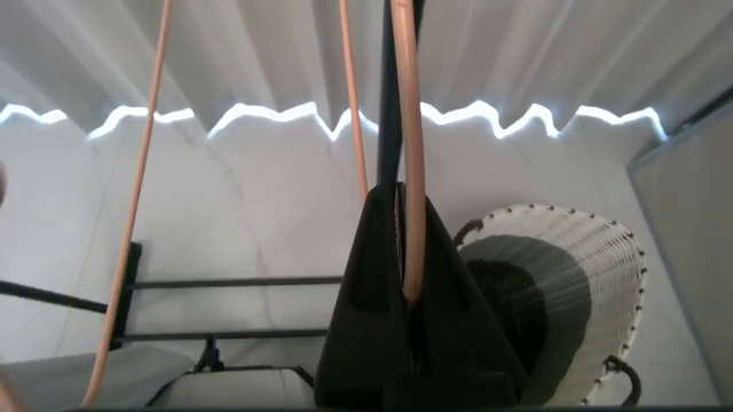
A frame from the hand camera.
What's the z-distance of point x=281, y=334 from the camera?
100.0cm

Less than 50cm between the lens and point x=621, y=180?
no

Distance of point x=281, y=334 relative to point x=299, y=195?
41.8cm

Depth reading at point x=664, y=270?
107.4cm

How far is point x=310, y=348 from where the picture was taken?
99.6cm

